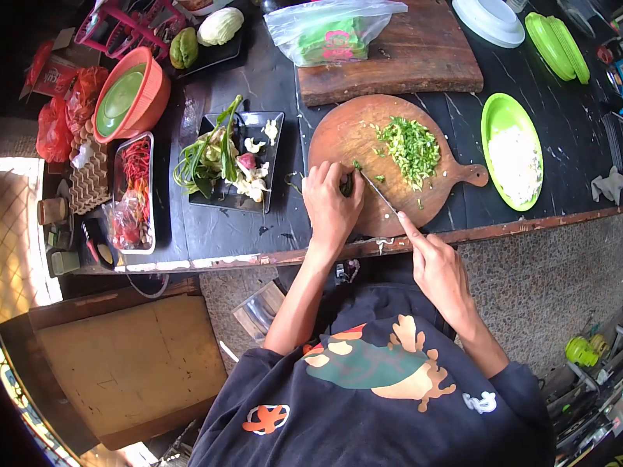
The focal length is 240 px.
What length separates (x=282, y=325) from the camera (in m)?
0.382

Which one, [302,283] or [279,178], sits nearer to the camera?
[302,283]

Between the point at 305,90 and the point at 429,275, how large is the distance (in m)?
0.385

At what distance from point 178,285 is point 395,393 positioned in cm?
148.3

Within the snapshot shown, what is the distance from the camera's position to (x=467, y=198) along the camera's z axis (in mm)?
381

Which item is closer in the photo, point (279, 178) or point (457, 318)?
point (457, 318)

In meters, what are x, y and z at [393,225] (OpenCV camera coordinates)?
(0.142, -0.014, 0.402)

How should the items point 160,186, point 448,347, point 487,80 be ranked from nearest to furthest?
point 448,347, point 487,80, point 160,186

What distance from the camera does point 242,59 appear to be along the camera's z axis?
0.431m

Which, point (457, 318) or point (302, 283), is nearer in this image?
point (457, 318)

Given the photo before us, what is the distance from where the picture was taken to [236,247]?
1.560 feet

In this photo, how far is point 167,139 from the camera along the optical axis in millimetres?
483

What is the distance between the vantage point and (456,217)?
15.39 inches

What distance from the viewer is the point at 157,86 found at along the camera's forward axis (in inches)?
15.77

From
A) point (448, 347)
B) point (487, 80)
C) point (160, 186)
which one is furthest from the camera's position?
point (160, 186)

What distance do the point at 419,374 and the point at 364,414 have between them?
92 mm

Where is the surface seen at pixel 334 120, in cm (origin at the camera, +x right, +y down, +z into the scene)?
(3.9, -20.6, 39.9)

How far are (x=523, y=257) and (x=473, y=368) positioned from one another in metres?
1.384

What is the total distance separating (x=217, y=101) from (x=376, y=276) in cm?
52.5

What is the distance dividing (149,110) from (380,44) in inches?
20.78

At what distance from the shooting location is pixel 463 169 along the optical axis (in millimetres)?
362

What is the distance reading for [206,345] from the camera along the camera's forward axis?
1433 millimetres

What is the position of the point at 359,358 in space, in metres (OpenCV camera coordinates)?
(0.062, 0.171, 0.290)
